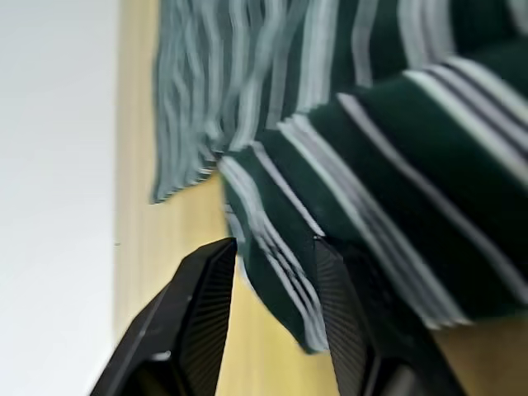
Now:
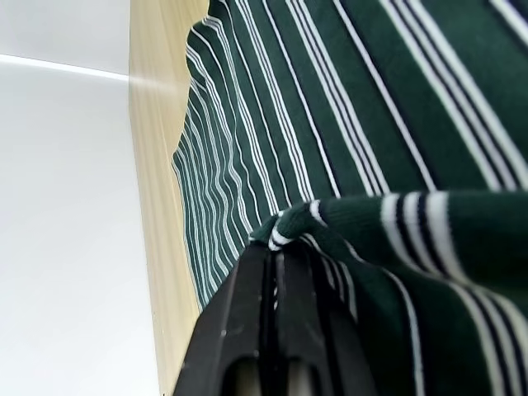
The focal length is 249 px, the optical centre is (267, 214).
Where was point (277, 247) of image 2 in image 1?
moved
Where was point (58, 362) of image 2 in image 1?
[4, 177]
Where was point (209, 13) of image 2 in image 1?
out of view
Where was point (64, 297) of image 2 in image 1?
[13, 116]
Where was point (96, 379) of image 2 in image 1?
[43, 203]
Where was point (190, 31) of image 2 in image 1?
out of view
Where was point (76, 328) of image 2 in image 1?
[24, 151]
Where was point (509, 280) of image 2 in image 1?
on the gripper
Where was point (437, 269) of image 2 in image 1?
moved
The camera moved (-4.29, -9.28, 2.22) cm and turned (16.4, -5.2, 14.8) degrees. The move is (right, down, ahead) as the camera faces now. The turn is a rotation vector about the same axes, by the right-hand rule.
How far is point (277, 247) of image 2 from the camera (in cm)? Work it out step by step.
Same point in image 1: it moved, so can't triangulate
Depth by eye ≈ 7.5 cm
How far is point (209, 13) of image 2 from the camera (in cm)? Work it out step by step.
Same point in image 1: out of view, so can't triangulate
Depth by eye ≈ 18.6 cm
